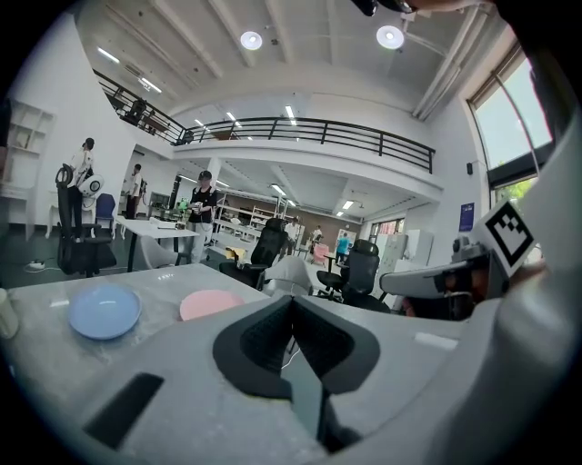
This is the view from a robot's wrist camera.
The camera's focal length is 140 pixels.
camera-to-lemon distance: Lemon not visible.
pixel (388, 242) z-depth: 3.31 m.
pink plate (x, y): (210, 305)
